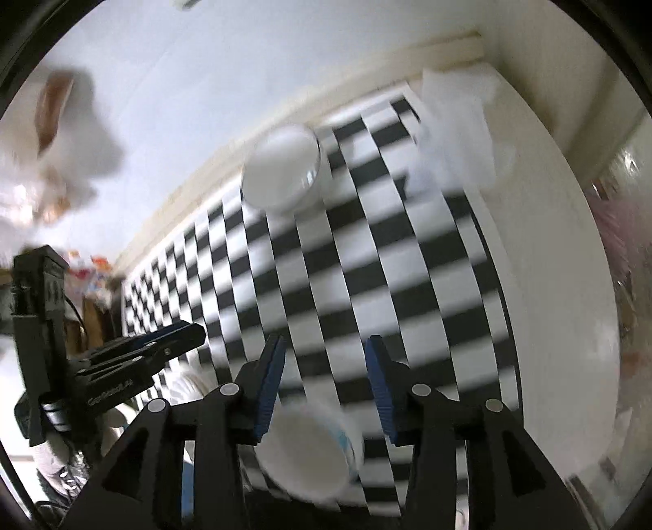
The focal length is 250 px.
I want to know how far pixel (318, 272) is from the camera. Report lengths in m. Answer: 0.289 m.
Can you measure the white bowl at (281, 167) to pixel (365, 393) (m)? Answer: 0.266 m.
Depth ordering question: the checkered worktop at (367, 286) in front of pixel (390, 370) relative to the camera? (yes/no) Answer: No.
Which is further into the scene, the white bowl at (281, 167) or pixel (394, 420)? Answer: The white bowl at (281, 167).
